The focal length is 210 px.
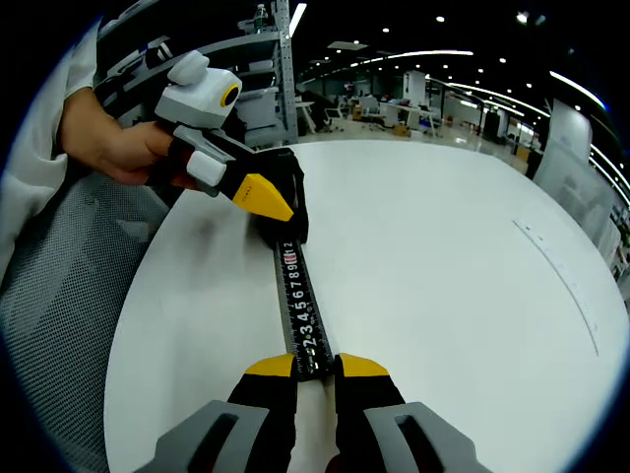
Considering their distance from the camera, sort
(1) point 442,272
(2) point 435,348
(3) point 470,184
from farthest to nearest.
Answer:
(3) point 470,184 > (1) point 442,272 > (2) point 435,348

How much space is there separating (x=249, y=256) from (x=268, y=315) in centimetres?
7.7

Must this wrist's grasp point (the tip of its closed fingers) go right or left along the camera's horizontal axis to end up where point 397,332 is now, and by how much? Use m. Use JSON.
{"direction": "right", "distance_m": 0.053}

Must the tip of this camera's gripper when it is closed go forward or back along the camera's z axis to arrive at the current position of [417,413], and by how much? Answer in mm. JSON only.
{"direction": "back", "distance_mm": 79}

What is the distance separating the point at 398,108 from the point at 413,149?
443.0 centimetres

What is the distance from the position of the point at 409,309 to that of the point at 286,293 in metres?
0.096

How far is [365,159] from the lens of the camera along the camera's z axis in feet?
1.389

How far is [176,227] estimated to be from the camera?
0.872 feet

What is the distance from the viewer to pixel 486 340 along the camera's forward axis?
0.377 feet

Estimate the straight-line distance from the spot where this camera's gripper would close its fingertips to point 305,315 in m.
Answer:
0.024

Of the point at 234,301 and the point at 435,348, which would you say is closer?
the point at 435,348

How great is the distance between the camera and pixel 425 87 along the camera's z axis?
12.140 ft

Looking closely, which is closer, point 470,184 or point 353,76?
point 470,184

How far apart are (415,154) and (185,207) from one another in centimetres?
54.0

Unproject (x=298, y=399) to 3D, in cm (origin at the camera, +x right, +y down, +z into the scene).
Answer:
(-1.1, 9.1, 10.2)

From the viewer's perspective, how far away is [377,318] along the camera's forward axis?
0.143 metres

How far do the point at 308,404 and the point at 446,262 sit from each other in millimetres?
172

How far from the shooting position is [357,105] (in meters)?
4.180

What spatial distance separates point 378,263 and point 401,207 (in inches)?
4.61

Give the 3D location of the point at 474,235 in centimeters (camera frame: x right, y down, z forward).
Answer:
(19.3, -1.8, 20.3)

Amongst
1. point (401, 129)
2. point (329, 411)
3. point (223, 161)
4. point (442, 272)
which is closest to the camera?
point (329, 411)

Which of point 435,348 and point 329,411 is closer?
point 329,411

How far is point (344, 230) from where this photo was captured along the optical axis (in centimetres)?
23.2

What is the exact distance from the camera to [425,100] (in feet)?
12.858

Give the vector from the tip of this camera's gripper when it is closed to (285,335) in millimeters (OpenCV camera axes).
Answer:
(-26, -2, 11)

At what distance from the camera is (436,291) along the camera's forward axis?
15.5 centimetres

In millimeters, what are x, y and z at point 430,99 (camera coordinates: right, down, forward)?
(3000, -4005, 3849)
